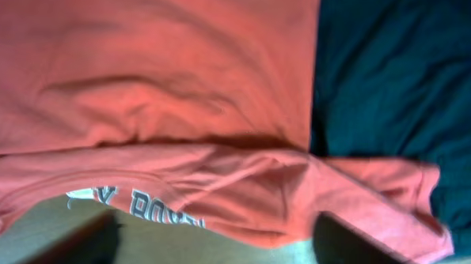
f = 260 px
Input: Which direction and how far sideways to align the fingertips with the navy garment at (393,107)? No need to be exact. Write numbers in words.
Output: Right: twenty centimetres.
Input: If the end effector travels 30 centimetres straight along where it's pointed, does it stop short of the navy garment at (393,107)?
Output: No.
